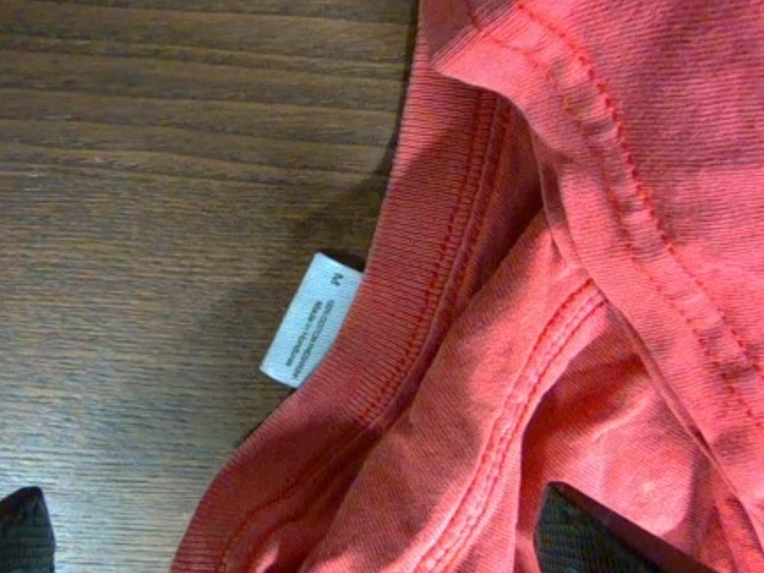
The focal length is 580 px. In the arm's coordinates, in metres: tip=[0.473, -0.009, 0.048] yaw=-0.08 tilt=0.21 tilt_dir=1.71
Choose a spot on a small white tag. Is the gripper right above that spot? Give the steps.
Small white tag: pixel (302, 341)
Going straight down, the gripper lands at: (304, 407)
Error right in the image: about -0.001 m
Error up in the image: about 0.014 m
Image right, in the arm's axes = (cos(yaw), sin(yaw)) = (cos(-0.08), sin(-0.08)) = (0.997, -0.080)
Image up, in the arm's axes = (-sin(yaw), cos(yaw)) = (0.080, 0.997)
Move = error right * image right + error up * image up = -0.001 * (0.997, -0.080) + 0.014 * (0.080, 0.997) = (0.000, 0.014) m
New position = tip + move = (0.473, -0.009) + (0.000, 0.014) = (0.473, 0.005) m
Distance to move = sqrt(0.000^2 + 0.014^2) = 0.014 m
Lined up (within 0.02 m)? 0.014 < 0.02, so yes
